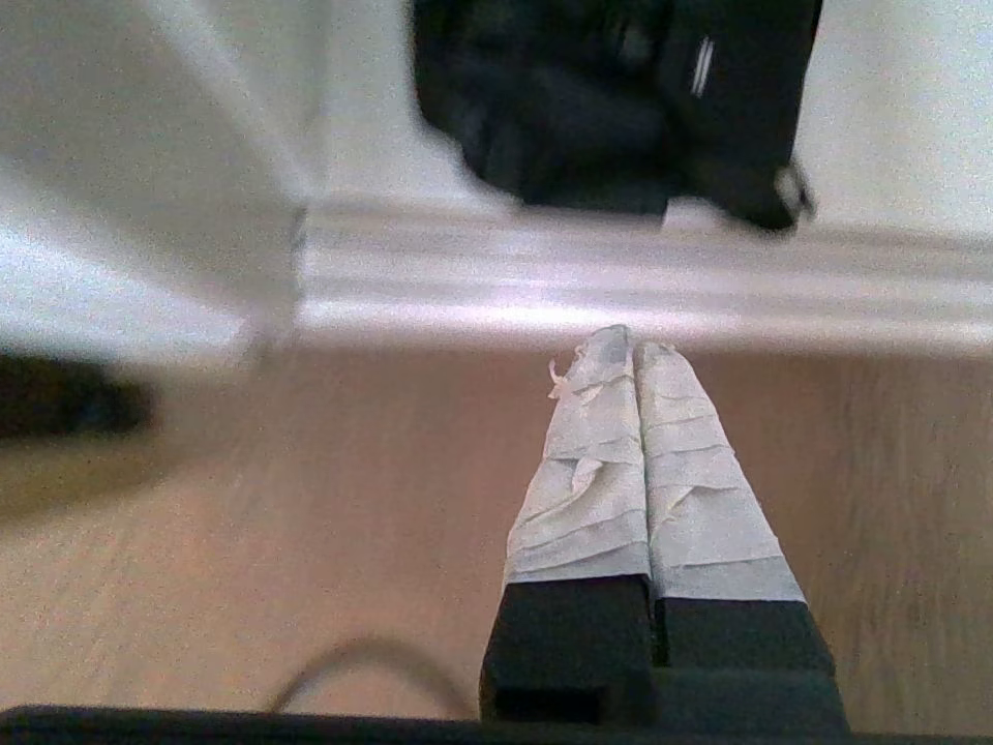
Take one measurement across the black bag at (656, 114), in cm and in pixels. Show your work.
Actual size: about 31.9 cm
Edges: (422, 114), (798, 114)
Apparent size = 798 - 422 = 376 px
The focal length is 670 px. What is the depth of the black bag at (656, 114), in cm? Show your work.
Depth = focal length * actual size / apparent size = 670 * 31.9 / 376 = 56.8 cm
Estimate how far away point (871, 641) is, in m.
0.697
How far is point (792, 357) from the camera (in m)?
0.698
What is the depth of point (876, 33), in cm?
64.3
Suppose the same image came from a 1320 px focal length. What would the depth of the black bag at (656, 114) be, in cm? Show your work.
Depth = focal length * actual size / apparent size = 1320 * 31.9 / 376 = 112.0 cm
